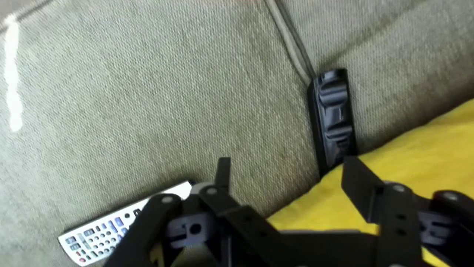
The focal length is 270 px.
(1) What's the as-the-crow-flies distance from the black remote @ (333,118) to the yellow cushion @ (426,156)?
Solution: 9.0cm
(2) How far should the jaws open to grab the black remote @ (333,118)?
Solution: 4.2cm
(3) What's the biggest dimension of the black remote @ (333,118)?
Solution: 10.3cm
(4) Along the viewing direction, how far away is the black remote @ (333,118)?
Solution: 29.1cm
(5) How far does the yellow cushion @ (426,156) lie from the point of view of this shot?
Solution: 25.2cm
